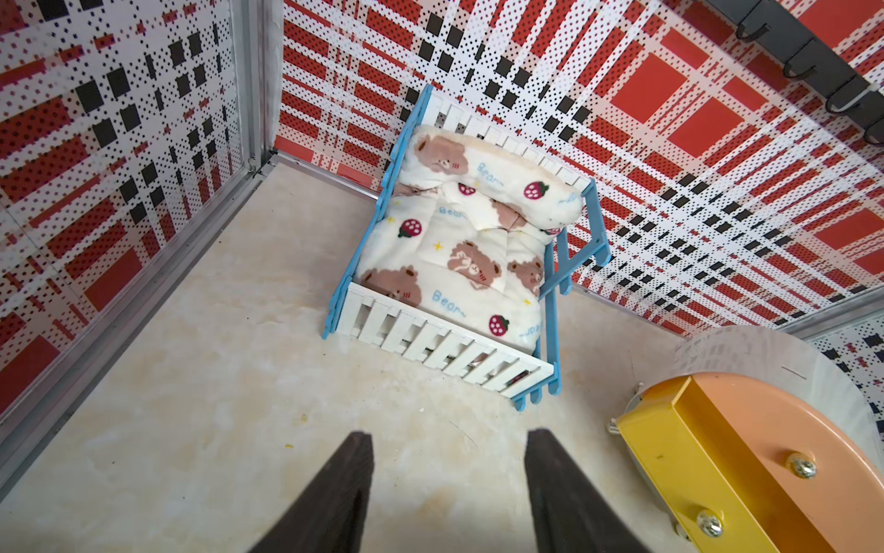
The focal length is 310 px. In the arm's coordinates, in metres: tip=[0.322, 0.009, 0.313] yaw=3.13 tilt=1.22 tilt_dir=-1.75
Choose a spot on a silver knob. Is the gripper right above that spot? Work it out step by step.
Silver knob: at (710, 525)
Where the gripper would land: (320, 526)
Offset right in the image ≈ 0.376 m
Offset up in the image ≈ 0.000 m
Image right, in the arm's axes = (cos(yaw), sin(yaw)) = (cos(3.13), sin(3.13)) = (-1.000, 0.012)
Image up, in the arm's axes = (-sin(yaw), cos(yaw)) = (-0.012, -1.000)
Move = offset right × image right + offset up × image up = 0.376 × (-1.000, 0.012) + 0.000 × (-0.012, -1.000) = (-0.376, 0.005) m
Target = tip + move = (0.322, 0.009) + (-0.376, 0.005) = (-0.054, 0.014) m
Distance to move = √((-0.376)² + 0.005²) = 0.376 m
Lined up (within 0.02 m)? 0.376 ≥ 0.02, so no
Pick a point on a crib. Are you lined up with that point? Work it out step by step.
Crib: at (366, 315)
Where the gripper would land: (320, 526)
Offset right in the image ≈ 0.000 m
Offset up in the image ≈ 0.193 m
Image right, in the arm's axes = (cos(yaw), sin(yaw)) = (cos(3.13), sin(3.13)) = (-1.000, 0.012)
Image up, in the arm's axes = (-sin(yaw), cos(yaw)) = (-0.012, -1.000)
Move = offset right × image right + offset up × image up = 0.000 × (-1.000, 0.012) + 0.193 × (-0.012, -1.000) = (-0.002, -0.193) m
Target = tip + move = (0.322, 0.009) + (-0.002, -0.193) = (0.320, -0.184) m
Distance to move = √((-0.002)² + (-0.193)²) = 0.193 m
Lined up (within 0.02 m)? 0.193 ≥ 0.02, so no
